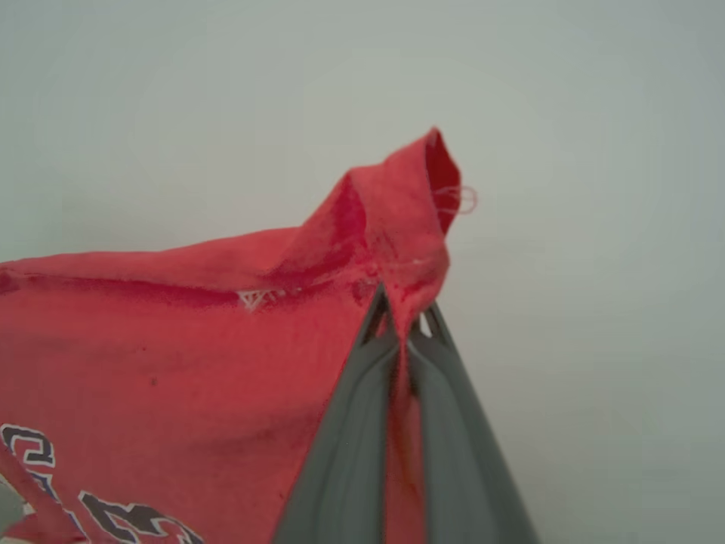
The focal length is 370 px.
distance from camera to the spot at pixel (209, 156)? Reply in plain English.
=> I'd say 30.9 cm.
How far from the camera would you say the spot at pixel (615, 140) is? Reply in plain English.
=> About 21.6 cm from the camera.
How far away does the spot at pixel (696, 34) sit from the point where this was shot? Reply in plain English.
=> It's 18.5 cm away.
I want to know how far the spot at pixel (656, 424) is from the spot at pixel (479, 350). Reply in plain English.
=> Roughly 15.3 cm.
Please estimate how far the spot at pixel (696, 34) lies from the spot at pixel (640, 527). Reply in plain English.
=> Close to 39.9 cm.
What is the direct line distance between the spot at pixel (615, 140) and the spot at pixel (314, 174)? Reply in plain English.
=> Estimated: 20.8 cm.
What distance separates the spot at pixel (479, 350) from the camera? Reply in plain English.
=> About 29.7 cm.
